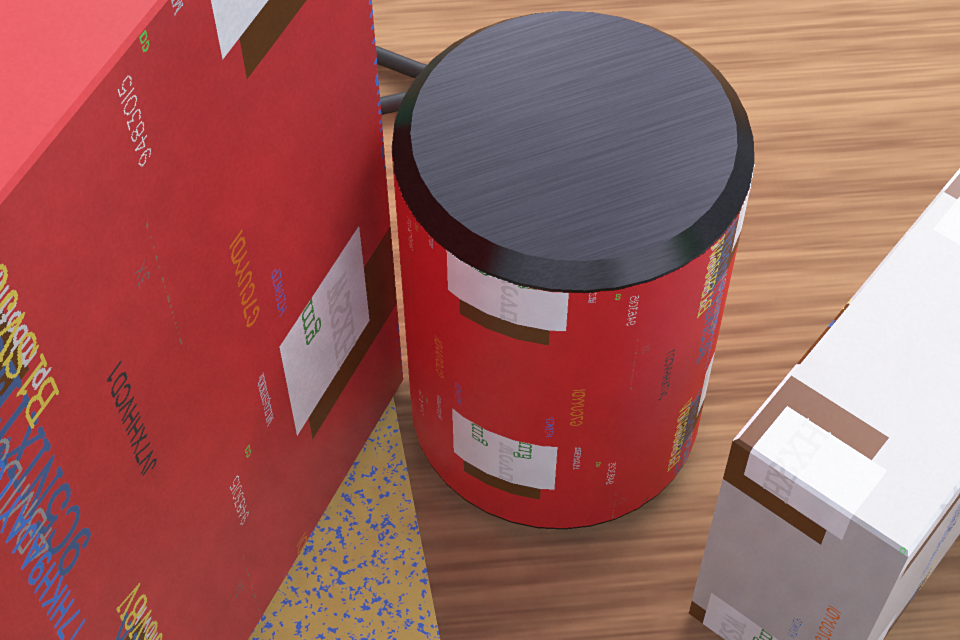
As far as I can tell, the can at (565, 259) is 12.1 inches from the camera.
From where the picture was taken, the point at (383, 215) is about 14.1 inches away.
The depth of the point at (410, 17) is 19.5 inches.
The point at (764, 286) appears at a camera distance of 17.2 inches.
From where the picture was taken, the point at (276, 406) is about 13.3 inches away.
